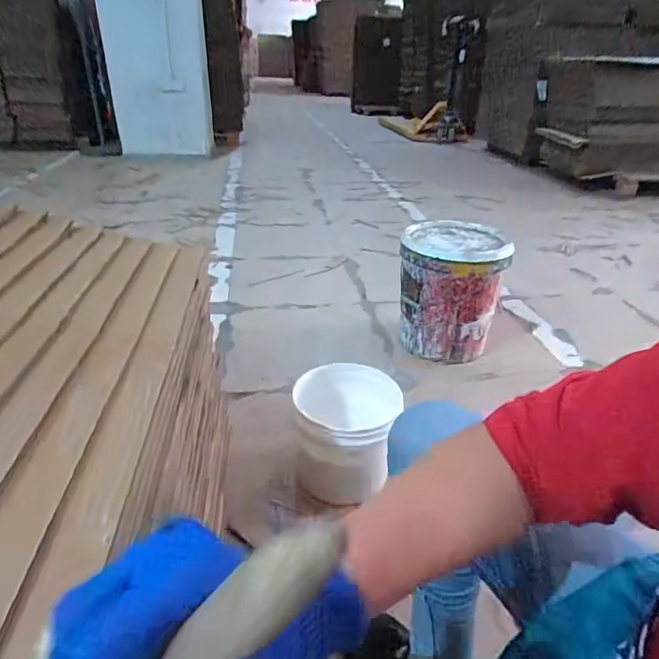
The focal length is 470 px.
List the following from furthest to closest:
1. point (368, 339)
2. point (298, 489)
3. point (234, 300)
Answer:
point (234, 300), point (368, 339), point (298, 489)

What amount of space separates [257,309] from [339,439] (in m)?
0.792

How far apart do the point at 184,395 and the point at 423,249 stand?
0.854 metres

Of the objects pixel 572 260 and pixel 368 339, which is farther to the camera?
pixel 572 260

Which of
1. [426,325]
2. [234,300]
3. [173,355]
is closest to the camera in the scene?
[173,355]

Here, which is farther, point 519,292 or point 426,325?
point 519,292

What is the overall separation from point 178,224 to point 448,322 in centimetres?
160.3

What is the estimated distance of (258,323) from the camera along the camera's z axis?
4.833 feet

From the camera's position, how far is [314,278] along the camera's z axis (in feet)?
5.779

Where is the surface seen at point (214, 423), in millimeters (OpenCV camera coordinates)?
(-171, 140, 712)

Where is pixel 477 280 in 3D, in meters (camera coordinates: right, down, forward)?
(0.380, -0.126, 1.213)

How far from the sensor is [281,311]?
1.549 m

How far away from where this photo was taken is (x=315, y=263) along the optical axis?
6.176ft

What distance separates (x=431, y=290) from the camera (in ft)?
4.059

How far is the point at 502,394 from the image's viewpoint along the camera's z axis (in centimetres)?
126.1

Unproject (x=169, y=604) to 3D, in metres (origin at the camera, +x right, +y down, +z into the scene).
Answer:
(-0.061, 0.105, 0.183)

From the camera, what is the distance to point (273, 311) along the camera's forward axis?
1548 mm

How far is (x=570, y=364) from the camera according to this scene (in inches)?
52.64

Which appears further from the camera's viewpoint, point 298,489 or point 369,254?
point 369,254

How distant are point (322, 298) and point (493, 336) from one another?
0.573 metres

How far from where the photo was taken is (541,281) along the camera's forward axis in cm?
178.4

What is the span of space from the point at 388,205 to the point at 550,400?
2.523 metres

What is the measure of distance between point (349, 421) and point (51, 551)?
0.580 metres
